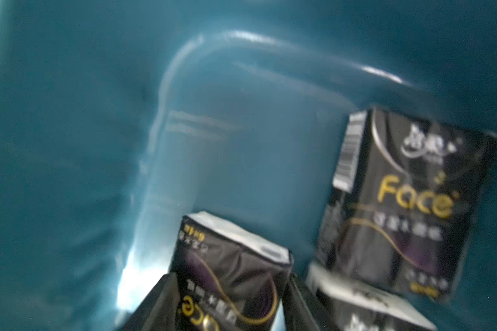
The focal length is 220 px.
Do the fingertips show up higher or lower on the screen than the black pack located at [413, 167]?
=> lower
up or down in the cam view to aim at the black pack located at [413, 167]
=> up
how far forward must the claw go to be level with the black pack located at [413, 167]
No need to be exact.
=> 13 millimeters
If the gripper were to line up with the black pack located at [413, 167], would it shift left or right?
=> right
